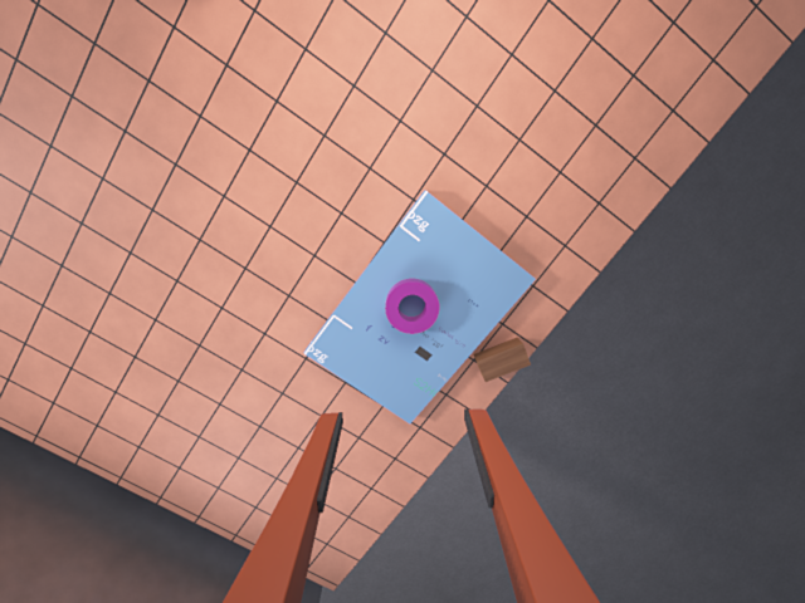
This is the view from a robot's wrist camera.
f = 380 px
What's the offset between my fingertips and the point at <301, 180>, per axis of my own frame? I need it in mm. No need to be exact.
Move 110 millimetres to the left, 88 millimetres up and 318 millimetres forward.
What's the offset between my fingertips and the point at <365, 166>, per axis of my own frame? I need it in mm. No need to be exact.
Move 38 millimetres to the left, 103 millimetres up and 319 millimetres forward.
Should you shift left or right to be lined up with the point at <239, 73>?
I'd say left.
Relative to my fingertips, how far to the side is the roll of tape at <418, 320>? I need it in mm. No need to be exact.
21 millimetres to the right.
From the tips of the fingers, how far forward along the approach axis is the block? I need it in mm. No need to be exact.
I'd say 286 millimetres.
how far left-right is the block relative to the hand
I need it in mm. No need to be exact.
125 millimetres to the right to line up with the block.
